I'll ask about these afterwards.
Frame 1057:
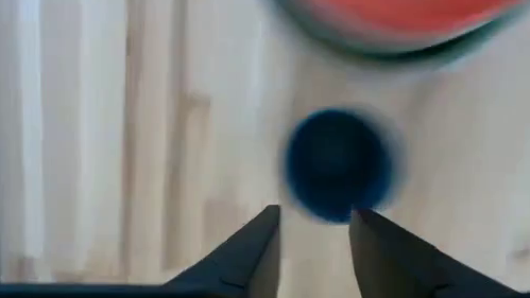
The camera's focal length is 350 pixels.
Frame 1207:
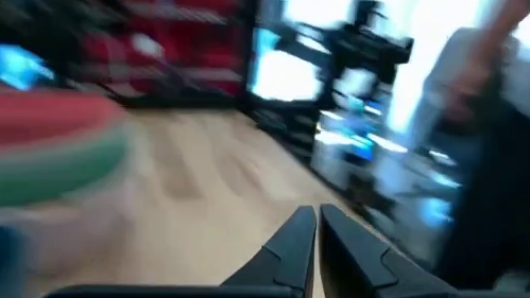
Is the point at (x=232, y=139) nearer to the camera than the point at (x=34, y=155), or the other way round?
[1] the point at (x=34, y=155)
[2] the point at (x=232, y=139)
[1]
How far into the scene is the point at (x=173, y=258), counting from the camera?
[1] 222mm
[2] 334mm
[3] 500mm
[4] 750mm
[2]
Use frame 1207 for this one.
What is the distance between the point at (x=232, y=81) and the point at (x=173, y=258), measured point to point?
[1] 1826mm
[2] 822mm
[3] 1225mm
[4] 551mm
[4]
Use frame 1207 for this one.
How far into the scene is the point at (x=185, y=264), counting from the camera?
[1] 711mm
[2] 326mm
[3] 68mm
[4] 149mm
[2]
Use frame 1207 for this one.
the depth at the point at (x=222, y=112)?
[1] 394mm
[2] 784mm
[2]
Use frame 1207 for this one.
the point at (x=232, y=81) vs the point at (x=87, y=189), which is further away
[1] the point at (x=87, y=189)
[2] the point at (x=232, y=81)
[2]
